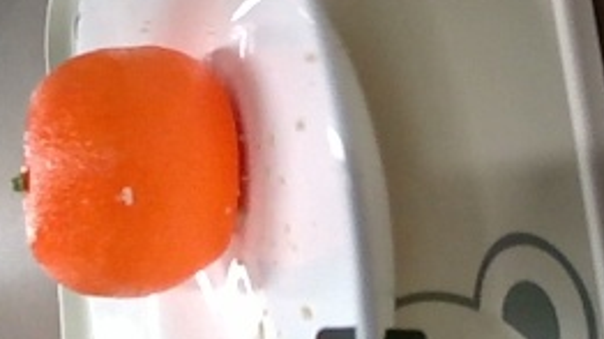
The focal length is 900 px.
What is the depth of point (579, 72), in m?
0.16
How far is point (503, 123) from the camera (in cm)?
18.7
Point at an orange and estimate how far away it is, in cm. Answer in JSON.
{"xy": [134, 169], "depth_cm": 22.7}
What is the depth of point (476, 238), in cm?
19.4
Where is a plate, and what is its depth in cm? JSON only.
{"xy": [280, 58], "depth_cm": 22.1}
